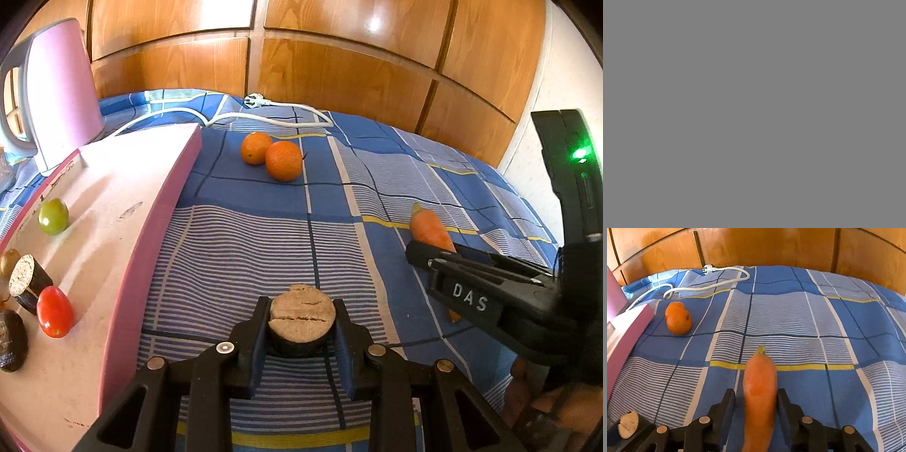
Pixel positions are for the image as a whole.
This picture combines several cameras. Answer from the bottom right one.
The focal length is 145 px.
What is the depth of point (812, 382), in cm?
13.1
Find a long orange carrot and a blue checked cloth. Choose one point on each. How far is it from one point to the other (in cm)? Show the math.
Long orange carrot: pixel (759, 391), depth ≈ 10.5 cm
Blue checked cloth: pixel (840, 335), depth ≈ 16.8 cm
Gap in the image plane ≈ 12.3 cm
Depth gap = 16.8 − 10.5 = 6.3 cm
Total distance = √(gap in the image plane² + depth gap²) = √(12.3² + 6.3²) = 13.8 cm
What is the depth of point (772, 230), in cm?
27.2
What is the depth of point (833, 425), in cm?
9.9
